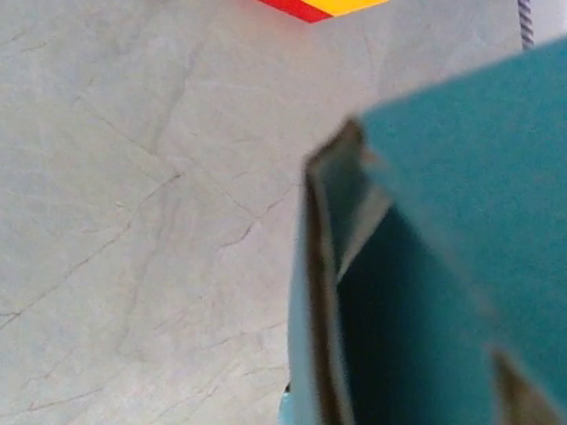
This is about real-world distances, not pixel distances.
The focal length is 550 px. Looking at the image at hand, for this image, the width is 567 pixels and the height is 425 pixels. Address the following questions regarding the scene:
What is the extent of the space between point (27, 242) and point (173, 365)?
94 millimetres

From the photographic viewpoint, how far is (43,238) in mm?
228

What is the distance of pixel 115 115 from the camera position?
0.822 ft

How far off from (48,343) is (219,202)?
109 millimetres

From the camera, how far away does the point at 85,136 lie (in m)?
0.241

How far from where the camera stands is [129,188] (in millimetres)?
255

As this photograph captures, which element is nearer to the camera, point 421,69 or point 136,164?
point 136,164

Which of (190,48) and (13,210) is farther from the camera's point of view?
(190,48)

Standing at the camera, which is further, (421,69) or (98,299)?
(421,69)

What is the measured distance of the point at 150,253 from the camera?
0.263 metres

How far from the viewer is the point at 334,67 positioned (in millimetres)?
361

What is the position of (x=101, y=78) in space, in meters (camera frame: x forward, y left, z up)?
(0.247, 0.079, 0.057)

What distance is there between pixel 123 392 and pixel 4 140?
12.0 centimetres

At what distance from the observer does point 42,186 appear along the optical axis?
8.96 inches

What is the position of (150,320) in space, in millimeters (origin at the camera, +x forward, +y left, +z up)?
(262, 63, -52)

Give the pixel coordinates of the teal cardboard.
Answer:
[545, 280]

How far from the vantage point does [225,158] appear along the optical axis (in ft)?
0.972

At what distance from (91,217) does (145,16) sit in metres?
0.097
